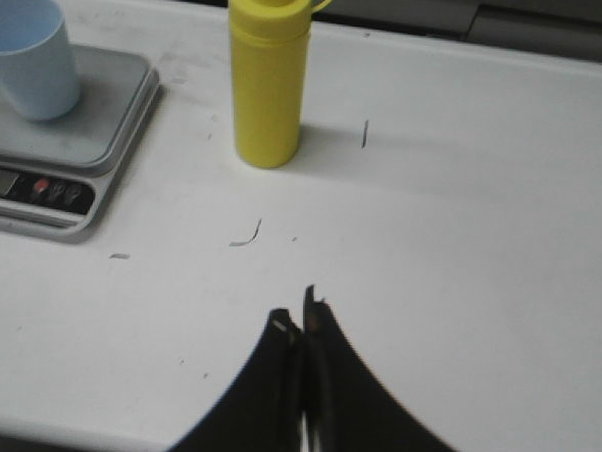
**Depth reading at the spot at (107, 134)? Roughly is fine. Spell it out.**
Forty-four centimetres

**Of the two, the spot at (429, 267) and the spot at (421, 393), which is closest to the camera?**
The spot at (421, 393)

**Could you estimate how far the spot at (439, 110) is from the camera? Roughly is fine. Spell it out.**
Fifty-four centimetres

